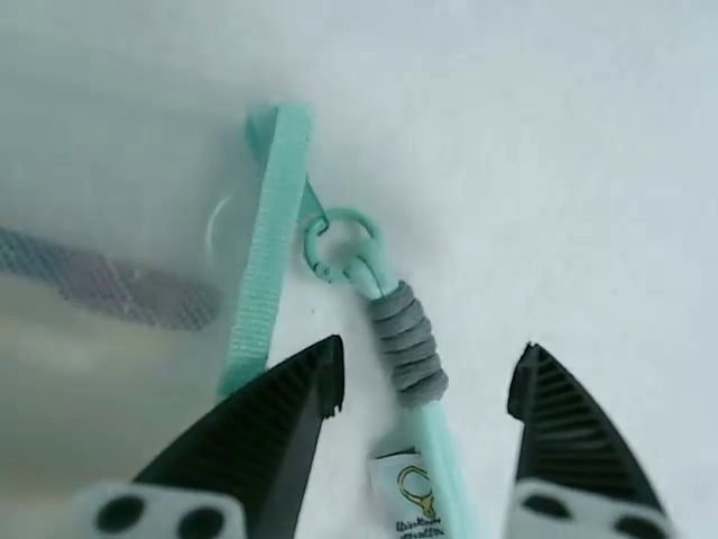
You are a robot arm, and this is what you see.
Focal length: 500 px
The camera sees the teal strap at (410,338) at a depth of 16.8cm.
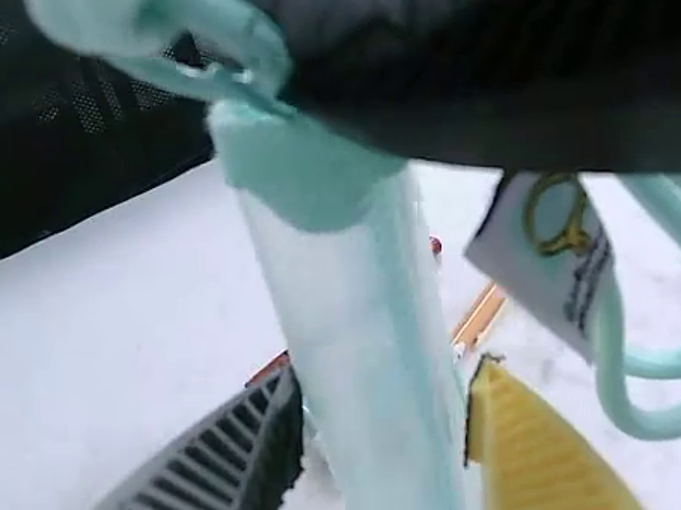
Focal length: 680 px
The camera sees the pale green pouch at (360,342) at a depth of 12.2cm.
